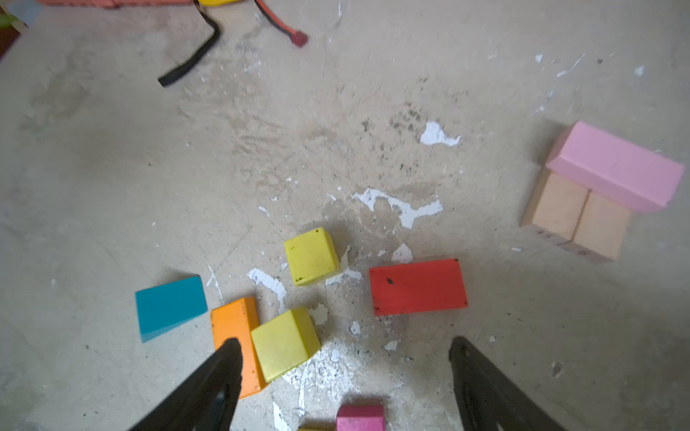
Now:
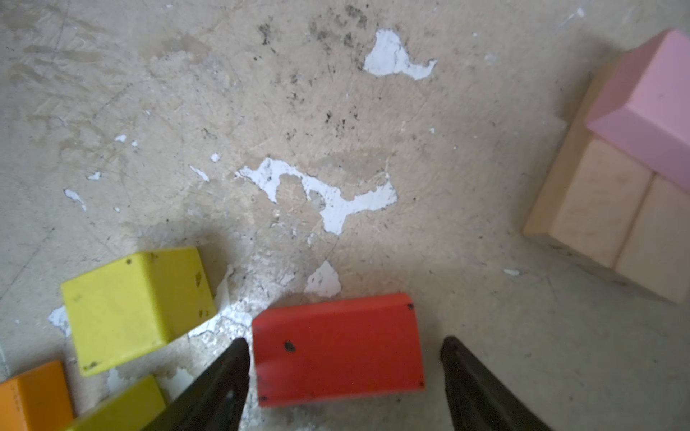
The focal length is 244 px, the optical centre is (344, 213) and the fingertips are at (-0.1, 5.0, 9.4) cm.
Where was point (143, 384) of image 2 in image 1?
[303, 307]
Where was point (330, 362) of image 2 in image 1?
[413, 290]
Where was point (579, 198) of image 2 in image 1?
[547, 203]
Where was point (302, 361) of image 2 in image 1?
[397, 289]
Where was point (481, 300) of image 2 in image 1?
[498, 265]
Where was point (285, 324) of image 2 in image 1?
[387, 270]
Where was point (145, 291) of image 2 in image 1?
[325, 244]
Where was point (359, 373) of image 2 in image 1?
[429, 296]
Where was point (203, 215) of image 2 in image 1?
[333, 218]
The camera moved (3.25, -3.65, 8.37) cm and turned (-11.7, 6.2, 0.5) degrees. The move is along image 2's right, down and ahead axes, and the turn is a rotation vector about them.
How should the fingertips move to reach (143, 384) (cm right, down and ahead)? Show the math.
Match in image 1: (303, 307)
Lens distortion: small
With the camera's turn undone = (303, 307) rotated by (11.7, -6.2, -0.5) degrees = (279, 255)
Shift in x = 279 − 143 = 136 px
Pixels from centre = 279 − 344 = -65 px
Depth = (focal length × move right − pixels from centre × move ahead) / shift = (244 × 3.25 − (-65) × 8.37) / 136 = (793 − (-544.05)) / 136 = 1337.05 / 136 = 9.8 cm
Right of the camera ≈ -8.2 cm
Down from the camera ≈ 6.5 cm
From the fingertips = (right, down, depth) − fingertips = (-8.2, 6.5, 9.8) − (-0.1, 5.0, 9.4) = (-8.1, 1.5, 0.4) cm
Between the fingers? no
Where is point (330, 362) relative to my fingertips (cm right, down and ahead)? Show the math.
Match in image 1: (413, 290)
Lens distortion: small
With the camera's turn undone = (413, 290) rotated by (11.7, -6.2, -0.5) degrees = (383, 236)
Shift in y = 236 − 362 = -126 px
Pixels from centre = 236 − 213 = 23 px
Depth = (focal length × move down − pixels from centre × move ahead) / shift = (244 × (-3.65) − 23 × 8.37) / (-126) = (-890.6 − 192.51) / (-126) = -1083.11 / (-126) = 8.6 cm
Right of the camera ≈ -0.5 cm
Down from the camera ≈ 4.9 cm
From the fingertips = (right, down, depth) − fingertips = (-0.5, 4.9, 8.6) − (-0.1, 5.0, 9.4) = (-0.4, -0.1, -0.8) cm
Between the fingers? yes
